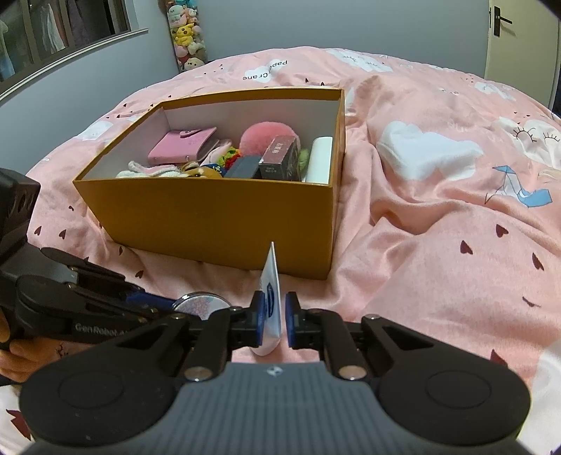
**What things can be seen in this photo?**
An open box of assorted items on a pink patterned bed cover, a black gripper, part of a hand, some plush toys in the background, a window and a door.

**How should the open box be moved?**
Keep it upright so nothing spills.

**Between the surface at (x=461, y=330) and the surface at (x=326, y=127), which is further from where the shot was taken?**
The surface at (x=326, y=127).

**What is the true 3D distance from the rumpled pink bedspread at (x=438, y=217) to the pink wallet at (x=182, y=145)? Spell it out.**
Thirty-five centimetres.

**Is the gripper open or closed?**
The gripper's jaws look closed or nearly closed.

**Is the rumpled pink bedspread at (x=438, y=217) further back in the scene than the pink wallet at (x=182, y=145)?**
No.

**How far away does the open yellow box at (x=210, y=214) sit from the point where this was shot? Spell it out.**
Twenty-two centimetres.

